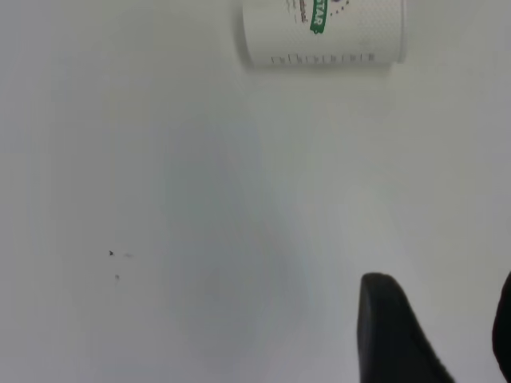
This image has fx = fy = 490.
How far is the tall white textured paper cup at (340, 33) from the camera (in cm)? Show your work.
Actual span ≈ 12.5 cm
Edge pixels: (245, 33), (405, 33)
Span in the image = 405 - 245 = 160 px
Distance = focal length · actual span / span in the image = 490 · 12.5 / 160 = 38.3 cm
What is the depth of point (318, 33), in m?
0.386
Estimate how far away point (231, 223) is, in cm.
43.3
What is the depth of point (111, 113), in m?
0.449
